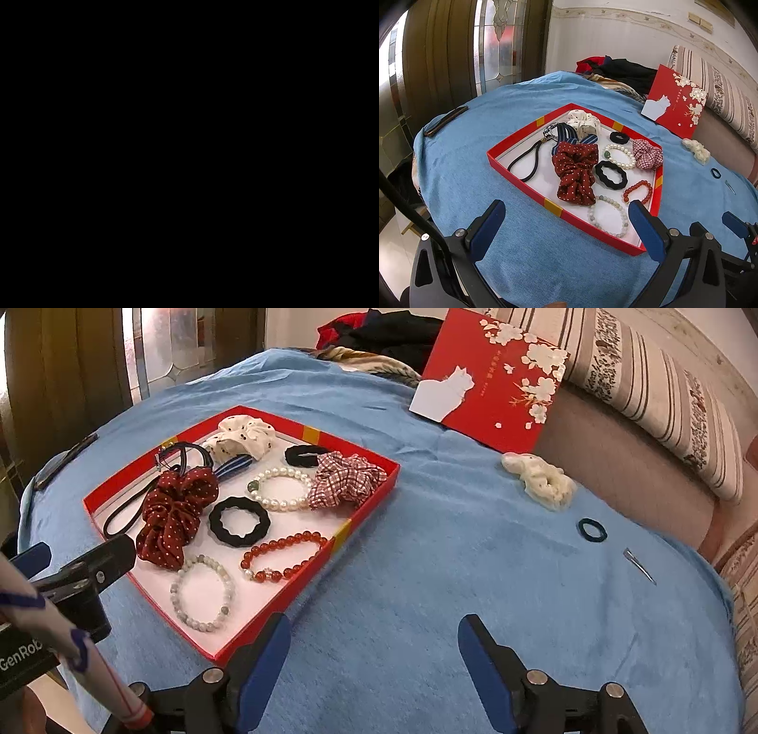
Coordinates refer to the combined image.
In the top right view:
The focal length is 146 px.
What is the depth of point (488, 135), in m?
0.27
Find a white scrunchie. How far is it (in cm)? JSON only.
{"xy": [584, 123], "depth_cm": 27.2}
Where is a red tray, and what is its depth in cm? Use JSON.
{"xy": [526, 186], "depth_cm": 17.4}
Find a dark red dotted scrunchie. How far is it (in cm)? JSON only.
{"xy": [576, 173], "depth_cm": 18.4}
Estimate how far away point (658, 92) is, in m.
0.43
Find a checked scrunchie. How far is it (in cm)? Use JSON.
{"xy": [648, 154], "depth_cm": 24.9}
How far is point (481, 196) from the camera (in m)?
0.18
